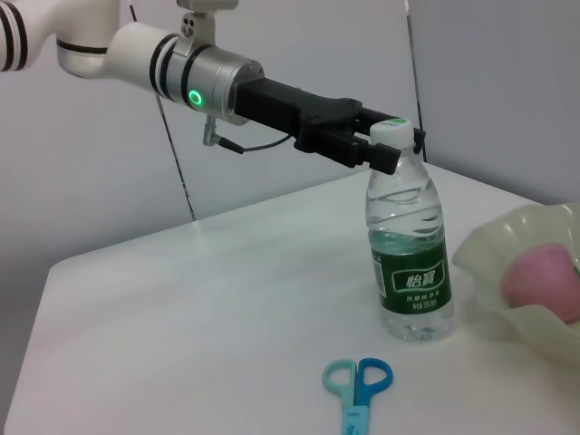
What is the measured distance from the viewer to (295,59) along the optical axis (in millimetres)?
832

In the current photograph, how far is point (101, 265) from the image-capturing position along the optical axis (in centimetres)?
75.6

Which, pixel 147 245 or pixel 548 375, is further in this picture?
pixel 147 245

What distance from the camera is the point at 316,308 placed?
1.760 feet

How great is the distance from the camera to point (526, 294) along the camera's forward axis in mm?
436

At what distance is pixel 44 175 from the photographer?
783 millimetres

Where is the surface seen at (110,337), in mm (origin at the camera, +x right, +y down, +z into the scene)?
(-190, 122, 564)

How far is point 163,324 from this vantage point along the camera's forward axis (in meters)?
0.567

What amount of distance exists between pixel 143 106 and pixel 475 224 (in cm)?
48.5

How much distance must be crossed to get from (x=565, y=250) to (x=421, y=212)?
12.7 centimetres

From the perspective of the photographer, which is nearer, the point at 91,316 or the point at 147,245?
the point at 91,316

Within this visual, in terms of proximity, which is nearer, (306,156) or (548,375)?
(548,375)

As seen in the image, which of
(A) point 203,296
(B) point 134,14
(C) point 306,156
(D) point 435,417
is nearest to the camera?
(D) point 435,417

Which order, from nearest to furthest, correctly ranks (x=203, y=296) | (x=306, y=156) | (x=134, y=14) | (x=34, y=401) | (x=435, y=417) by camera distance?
1. (x=435, y=417)
2. (x=34, y=401)
3. (x=203, y=296)
4. (x=134, y=14)
5. (x=306, y=156)

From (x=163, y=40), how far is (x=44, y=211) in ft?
1.445

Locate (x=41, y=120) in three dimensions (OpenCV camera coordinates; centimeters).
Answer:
(-34.9, -13.4, 75.9)

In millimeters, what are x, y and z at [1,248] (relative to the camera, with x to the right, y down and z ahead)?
(-421, 43, 792)

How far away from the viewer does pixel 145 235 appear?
86.4 centimetres

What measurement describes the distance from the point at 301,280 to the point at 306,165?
13.42 inches

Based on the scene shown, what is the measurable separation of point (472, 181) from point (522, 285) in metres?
0.366

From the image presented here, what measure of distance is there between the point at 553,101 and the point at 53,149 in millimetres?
648

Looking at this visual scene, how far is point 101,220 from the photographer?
832 mm

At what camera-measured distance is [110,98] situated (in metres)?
0.777
